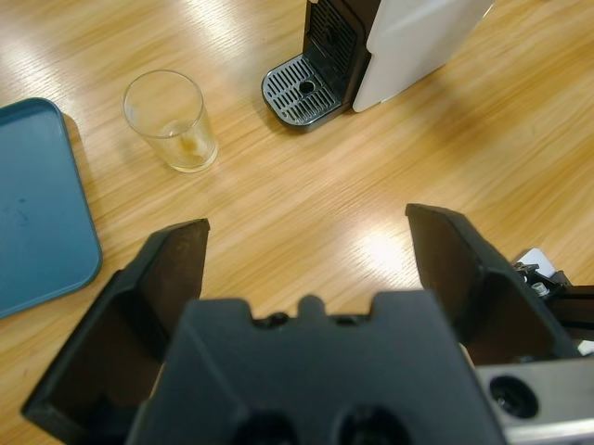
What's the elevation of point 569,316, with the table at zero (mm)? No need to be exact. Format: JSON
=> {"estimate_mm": 62}
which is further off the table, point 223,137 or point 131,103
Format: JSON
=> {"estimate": "point 131,103"}
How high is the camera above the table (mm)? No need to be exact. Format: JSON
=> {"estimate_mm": 319}
